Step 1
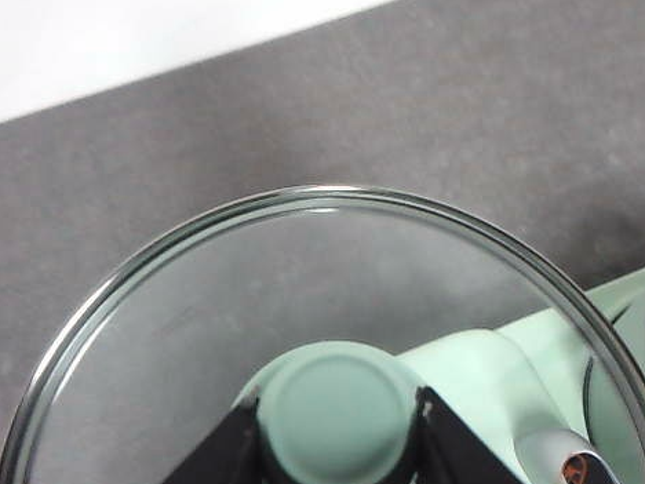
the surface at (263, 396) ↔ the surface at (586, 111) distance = 45.5 centimeters
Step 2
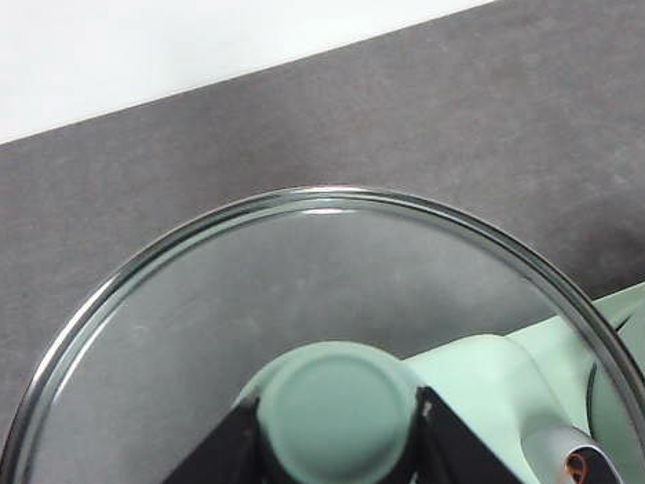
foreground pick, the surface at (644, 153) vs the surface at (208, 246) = the surface at (208, 246)
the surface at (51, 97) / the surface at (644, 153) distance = 47.2 centimeters
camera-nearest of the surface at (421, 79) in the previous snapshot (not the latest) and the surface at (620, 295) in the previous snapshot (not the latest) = the surface at (620, 295) in the previous snapshot (not the latest)
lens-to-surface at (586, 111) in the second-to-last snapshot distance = 48.9 centimeters
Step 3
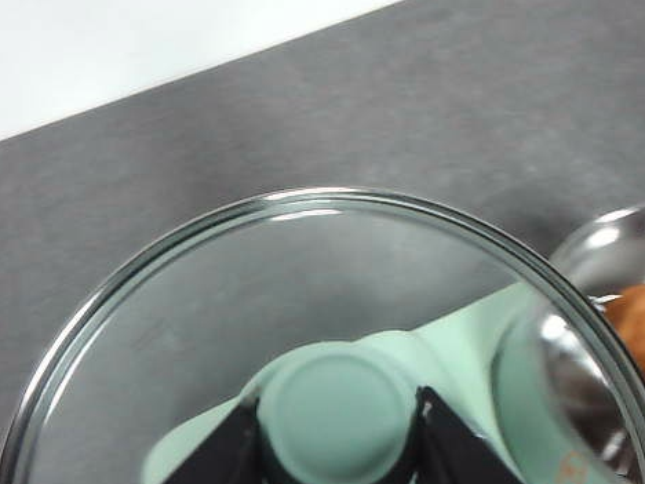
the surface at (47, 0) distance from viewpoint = 44.7 centimeters
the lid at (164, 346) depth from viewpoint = 17.9 centimeters
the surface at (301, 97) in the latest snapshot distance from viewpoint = 54.2 centimeters
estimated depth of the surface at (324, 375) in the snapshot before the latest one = 11.0 centimeters
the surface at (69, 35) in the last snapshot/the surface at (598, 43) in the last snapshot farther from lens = the surface at (598, 43) in the last snapshot
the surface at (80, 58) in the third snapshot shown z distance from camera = 49.8 centimeters
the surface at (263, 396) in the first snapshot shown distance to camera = 10.9 centimeters
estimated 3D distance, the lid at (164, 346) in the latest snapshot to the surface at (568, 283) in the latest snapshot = 11.3 centimeters
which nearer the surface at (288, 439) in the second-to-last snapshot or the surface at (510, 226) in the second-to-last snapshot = the surface at (288, 439) in the second-to-last snapshot
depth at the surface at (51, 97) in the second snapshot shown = 50.5 centimeters
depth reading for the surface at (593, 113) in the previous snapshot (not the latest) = 52.1 centimeters
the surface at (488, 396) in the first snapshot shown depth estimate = 31.5 centimeters
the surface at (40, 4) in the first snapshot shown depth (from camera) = 43.2 centimeters
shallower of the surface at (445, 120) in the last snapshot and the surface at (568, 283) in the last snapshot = the surface at (568, 283) in the last snapshot
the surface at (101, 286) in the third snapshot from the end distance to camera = 16.2 centimeters
